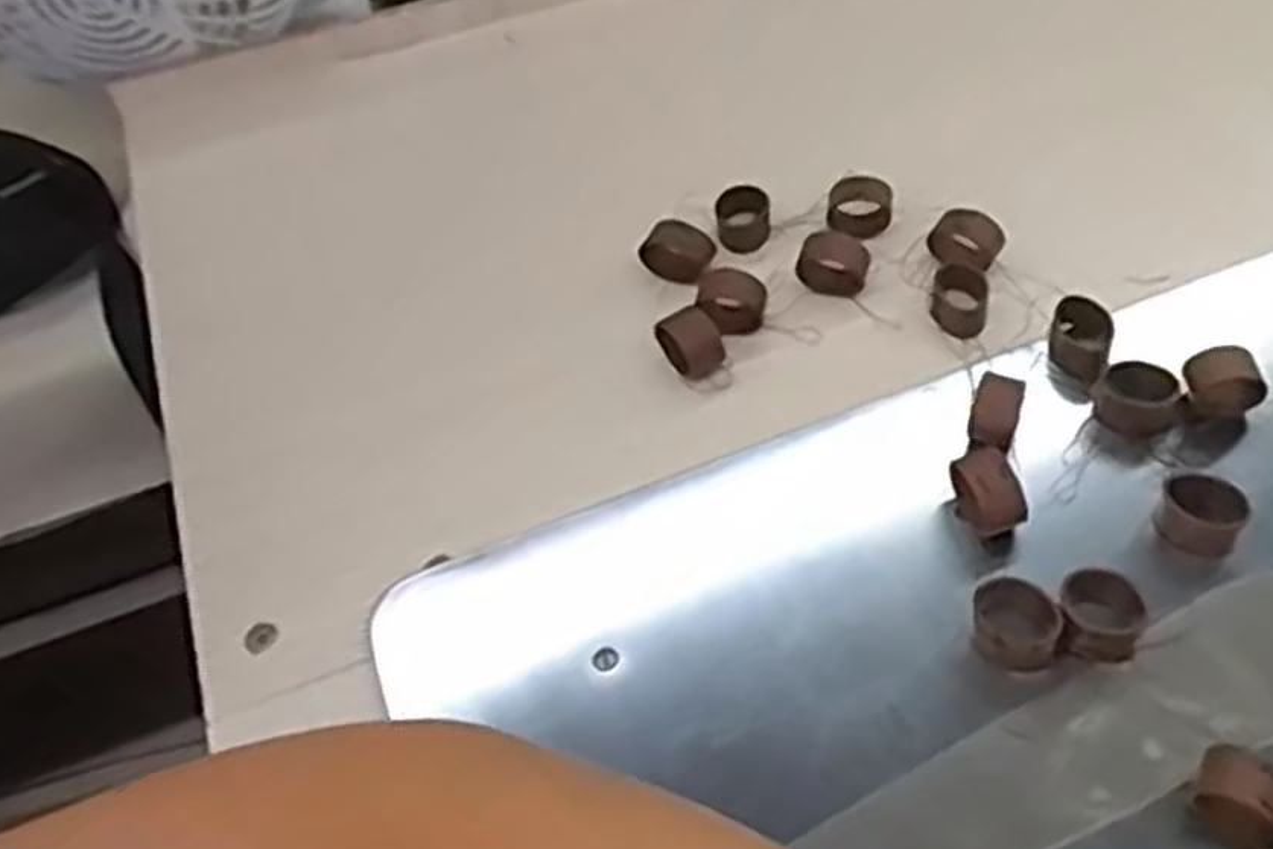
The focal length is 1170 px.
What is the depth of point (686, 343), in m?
0.506
